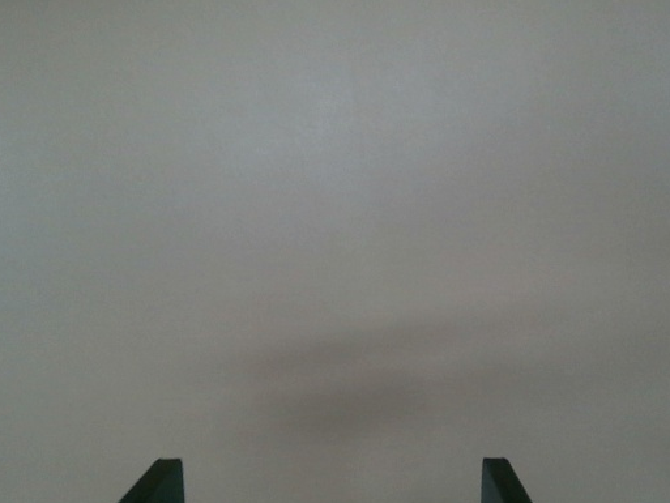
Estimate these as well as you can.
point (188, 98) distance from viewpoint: 60.3 centimeters
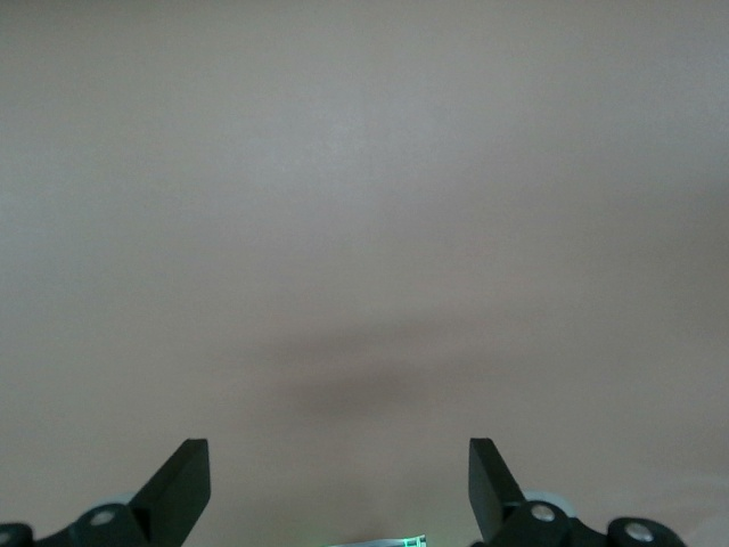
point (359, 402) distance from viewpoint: 64.0 centimeters
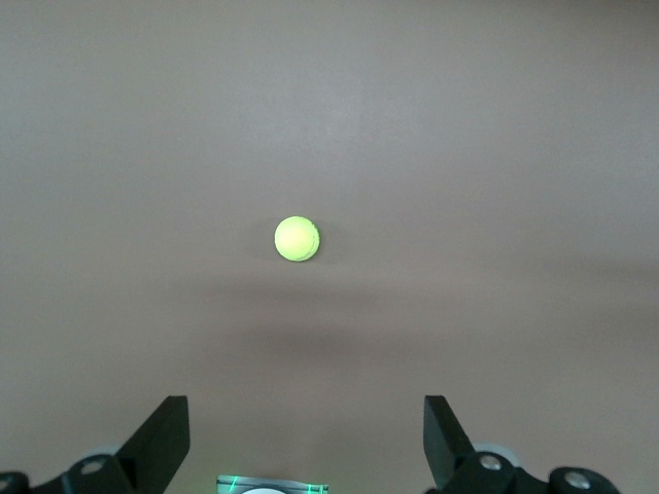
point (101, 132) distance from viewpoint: 58.7 centimeters
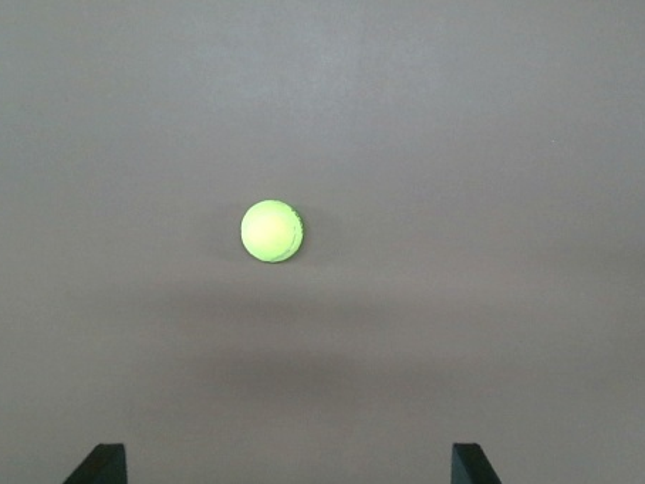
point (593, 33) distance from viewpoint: 58.1 centimeters
